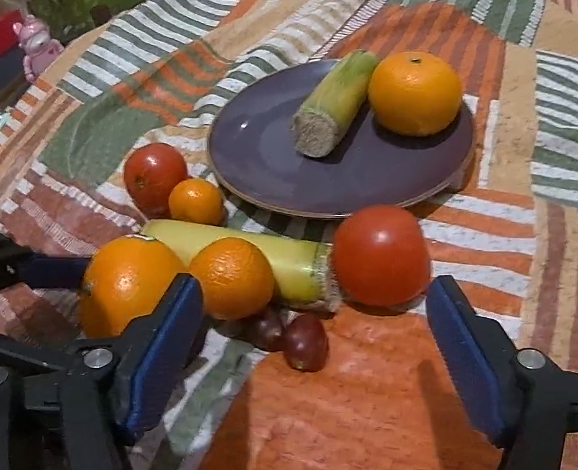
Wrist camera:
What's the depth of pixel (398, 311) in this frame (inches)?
Its depth is about 7.2 inches.
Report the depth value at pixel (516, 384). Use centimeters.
The camera is 6.9 centimeters from pixel (516, 384).
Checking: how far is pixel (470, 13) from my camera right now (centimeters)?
Somewhere near 36.1 centimeters.
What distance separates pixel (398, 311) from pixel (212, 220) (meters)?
About 0.117 meters, straight-line.
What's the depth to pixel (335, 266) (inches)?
Estimated at 7.1 inches.
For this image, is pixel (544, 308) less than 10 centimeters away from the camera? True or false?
false
